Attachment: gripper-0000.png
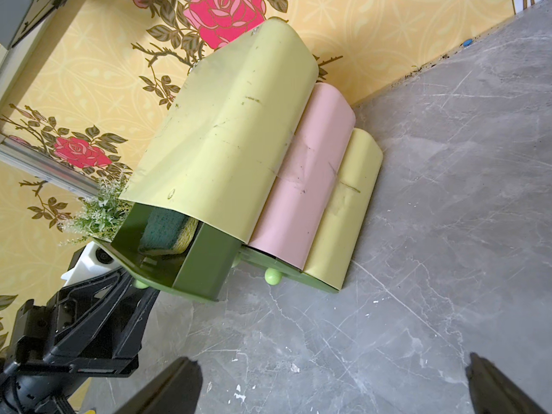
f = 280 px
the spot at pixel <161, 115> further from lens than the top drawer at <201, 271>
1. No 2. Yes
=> 2
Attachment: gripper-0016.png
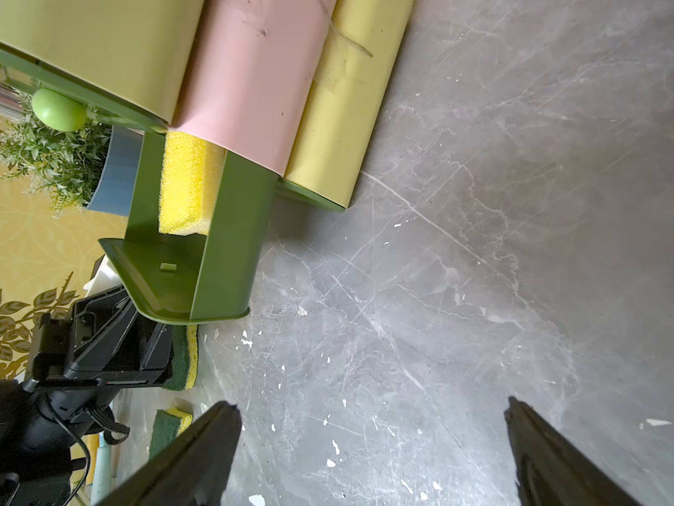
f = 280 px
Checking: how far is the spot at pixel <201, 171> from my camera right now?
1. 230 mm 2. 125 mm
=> 1
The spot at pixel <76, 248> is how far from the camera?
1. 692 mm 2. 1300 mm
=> 1
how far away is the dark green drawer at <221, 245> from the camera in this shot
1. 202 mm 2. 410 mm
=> 1
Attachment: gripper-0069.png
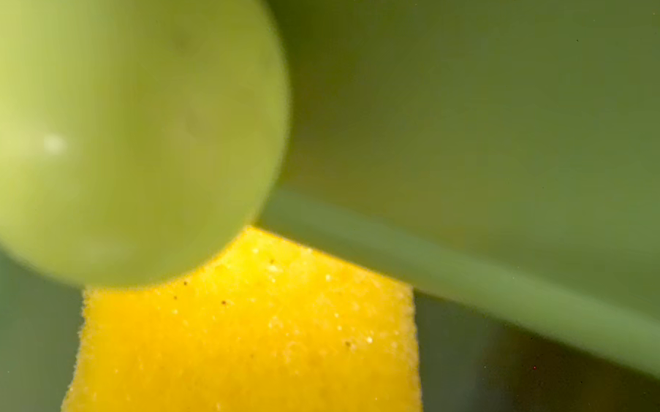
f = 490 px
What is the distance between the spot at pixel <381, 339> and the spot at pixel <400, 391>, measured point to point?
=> 10 mm
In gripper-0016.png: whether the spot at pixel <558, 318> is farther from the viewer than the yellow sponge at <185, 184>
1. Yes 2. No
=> 2
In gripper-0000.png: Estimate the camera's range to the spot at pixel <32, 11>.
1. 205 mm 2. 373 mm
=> 2
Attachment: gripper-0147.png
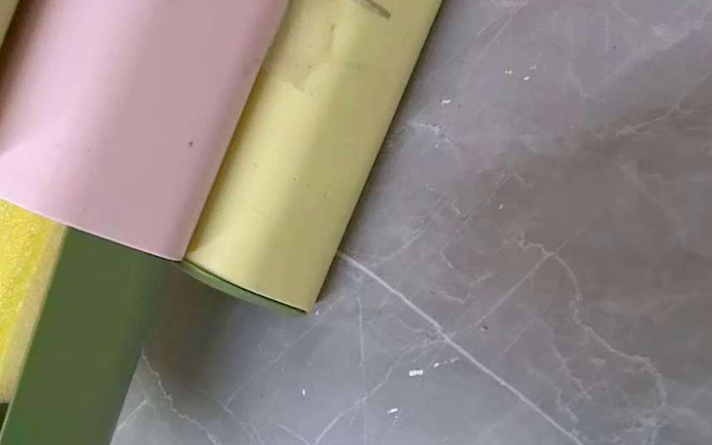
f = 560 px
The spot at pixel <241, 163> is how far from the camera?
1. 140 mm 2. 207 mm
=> 2
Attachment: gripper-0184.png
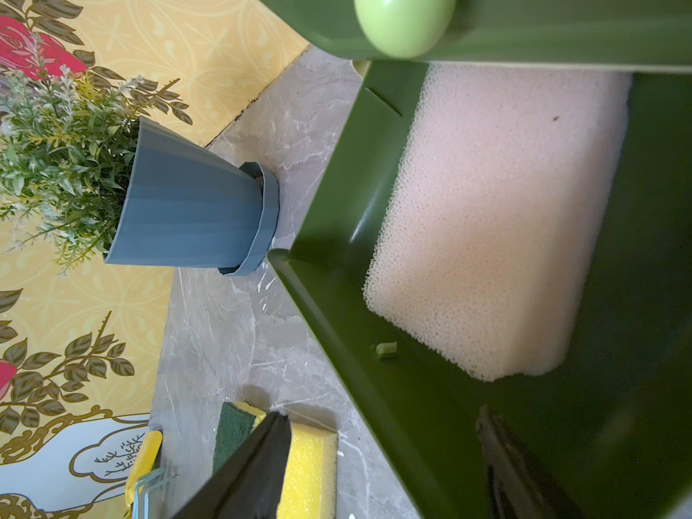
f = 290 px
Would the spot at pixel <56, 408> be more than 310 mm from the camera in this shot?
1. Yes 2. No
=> 1
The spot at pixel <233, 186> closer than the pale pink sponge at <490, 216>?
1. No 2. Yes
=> 1
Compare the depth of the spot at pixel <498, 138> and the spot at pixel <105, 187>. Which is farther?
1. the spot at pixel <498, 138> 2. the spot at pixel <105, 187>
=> 2
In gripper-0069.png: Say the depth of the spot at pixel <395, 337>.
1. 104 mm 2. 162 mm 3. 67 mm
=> 1
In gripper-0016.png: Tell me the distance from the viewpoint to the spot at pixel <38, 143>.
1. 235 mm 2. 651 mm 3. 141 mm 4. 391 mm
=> 4
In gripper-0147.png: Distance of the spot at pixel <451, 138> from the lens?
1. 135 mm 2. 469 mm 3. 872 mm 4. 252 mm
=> 4
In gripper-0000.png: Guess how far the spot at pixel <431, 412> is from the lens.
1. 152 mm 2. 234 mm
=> 2
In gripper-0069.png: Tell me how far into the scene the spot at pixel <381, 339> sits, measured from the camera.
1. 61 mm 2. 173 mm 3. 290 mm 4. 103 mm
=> 4
